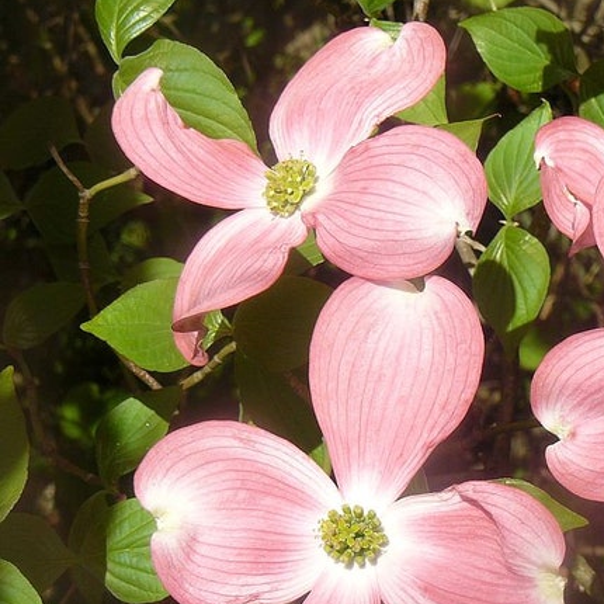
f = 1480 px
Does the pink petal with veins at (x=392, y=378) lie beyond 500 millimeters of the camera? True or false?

false

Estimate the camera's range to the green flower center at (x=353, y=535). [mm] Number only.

280

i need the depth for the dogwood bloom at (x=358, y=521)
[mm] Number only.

282

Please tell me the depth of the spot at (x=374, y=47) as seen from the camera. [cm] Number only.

28.5

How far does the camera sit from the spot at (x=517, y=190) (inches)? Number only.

12.6

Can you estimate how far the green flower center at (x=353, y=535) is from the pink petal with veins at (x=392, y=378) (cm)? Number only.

3.3

